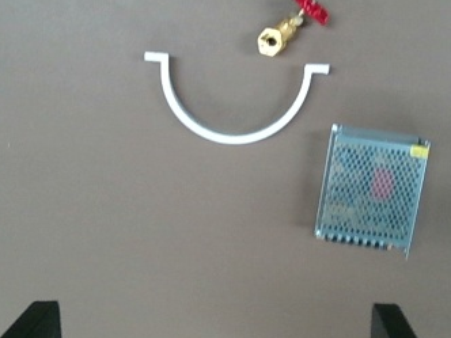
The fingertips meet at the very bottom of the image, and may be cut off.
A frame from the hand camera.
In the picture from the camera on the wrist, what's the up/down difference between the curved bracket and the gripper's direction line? 1.9 cm up
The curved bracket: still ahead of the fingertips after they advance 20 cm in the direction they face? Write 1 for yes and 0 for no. 1
